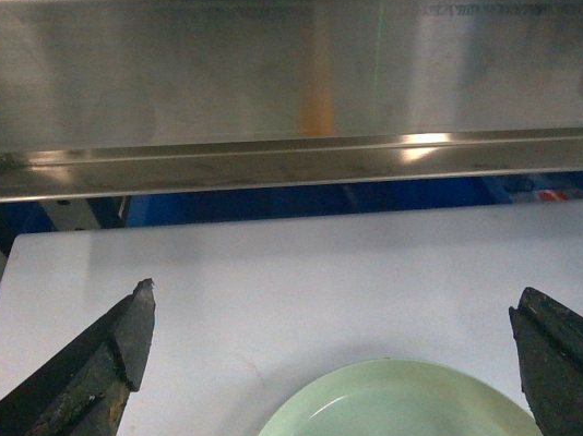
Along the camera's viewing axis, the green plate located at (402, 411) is 0.240 metres out.
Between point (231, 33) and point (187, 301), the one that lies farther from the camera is point (187, 301).
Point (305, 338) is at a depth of 0.268 metres.
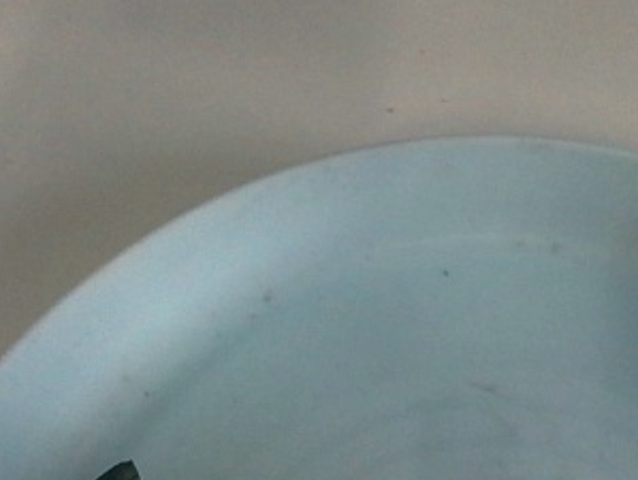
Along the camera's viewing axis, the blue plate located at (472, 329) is 0.144 metres out.
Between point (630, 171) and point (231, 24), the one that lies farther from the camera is point (231, 24).
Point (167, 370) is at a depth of 0.147 metres.
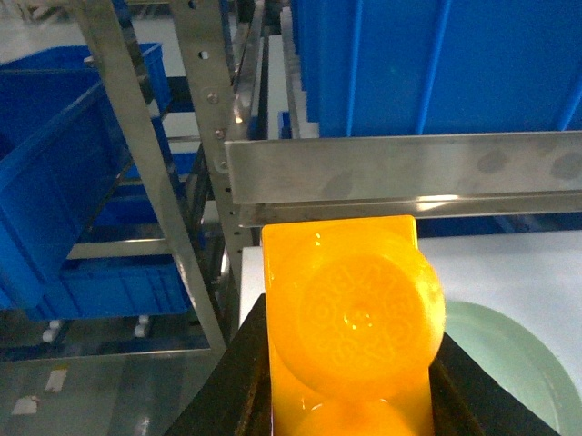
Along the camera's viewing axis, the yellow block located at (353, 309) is 0.065 metres out.
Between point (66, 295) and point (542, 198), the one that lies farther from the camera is point (66, 295).
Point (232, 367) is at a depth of 0.068 metres.
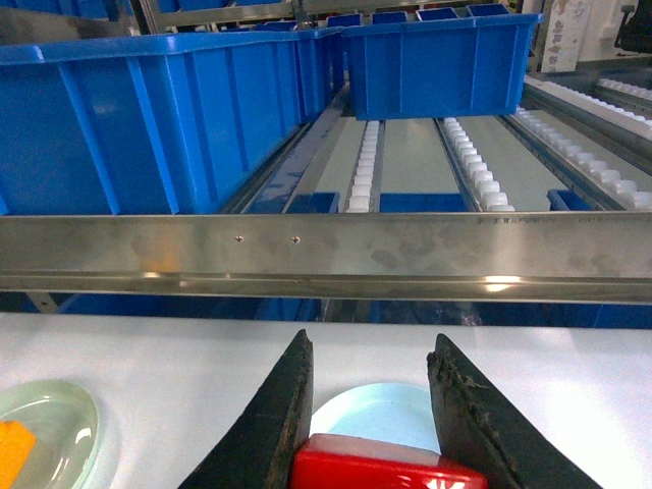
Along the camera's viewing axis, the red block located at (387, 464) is 0.069 metres out.
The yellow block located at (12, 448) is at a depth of 0.379 metres.
